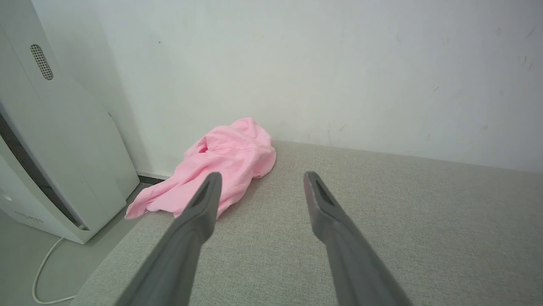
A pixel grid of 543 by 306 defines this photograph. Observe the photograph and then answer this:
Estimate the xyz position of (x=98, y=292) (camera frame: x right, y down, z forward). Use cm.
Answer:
(-20.0, 16.8, 23.5)

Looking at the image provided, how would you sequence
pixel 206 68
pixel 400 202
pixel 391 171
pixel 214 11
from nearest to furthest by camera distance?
pixel 400 202 → pixel 391 171 → pixel 214 11 → pixel 206 68

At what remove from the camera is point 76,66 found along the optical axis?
2.474ft

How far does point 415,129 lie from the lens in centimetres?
56.1

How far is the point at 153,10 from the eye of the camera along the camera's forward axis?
579mm

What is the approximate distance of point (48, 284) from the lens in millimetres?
606

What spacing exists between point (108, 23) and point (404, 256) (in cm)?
92.4

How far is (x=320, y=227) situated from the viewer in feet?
0.266

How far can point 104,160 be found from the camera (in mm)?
747

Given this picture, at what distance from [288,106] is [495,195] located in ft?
1.571

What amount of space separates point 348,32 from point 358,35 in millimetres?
25

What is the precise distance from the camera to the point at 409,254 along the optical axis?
0.236m

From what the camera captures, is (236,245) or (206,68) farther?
(206,68)

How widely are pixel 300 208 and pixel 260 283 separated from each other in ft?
0.372

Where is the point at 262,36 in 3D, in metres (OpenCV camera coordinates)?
(-0.019, -0.292, 0.546)

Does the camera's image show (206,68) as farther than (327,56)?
Yes

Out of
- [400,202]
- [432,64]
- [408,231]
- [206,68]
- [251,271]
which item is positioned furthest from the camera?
[206,68]

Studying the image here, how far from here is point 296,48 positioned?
539mm

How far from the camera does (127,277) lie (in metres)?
0.242

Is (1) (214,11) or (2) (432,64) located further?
(1) (214,11)

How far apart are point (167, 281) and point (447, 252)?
1.008 feet

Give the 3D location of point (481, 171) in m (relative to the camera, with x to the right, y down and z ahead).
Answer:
(0.414, 0.045, 0.392)

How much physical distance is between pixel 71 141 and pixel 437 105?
102.7cm
